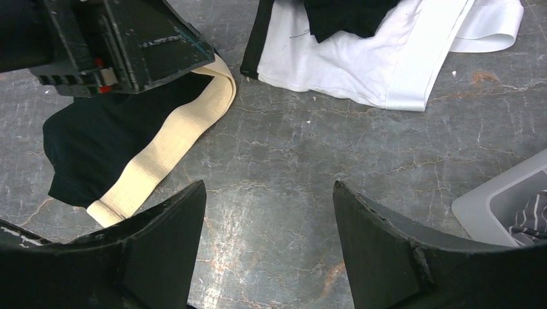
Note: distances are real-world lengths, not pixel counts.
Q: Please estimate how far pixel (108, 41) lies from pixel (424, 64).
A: Approx. 24.3 cm
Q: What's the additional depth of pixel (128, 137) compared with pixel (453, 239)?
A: Approx. 20.1 cm
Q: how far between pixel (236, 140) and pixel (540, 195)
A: Approx. 24.6 cm
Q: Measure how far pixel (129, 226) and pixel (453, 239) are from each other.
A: Approx. 9.4 cm
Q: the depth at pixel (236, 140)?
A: Approx. 27.7 cm
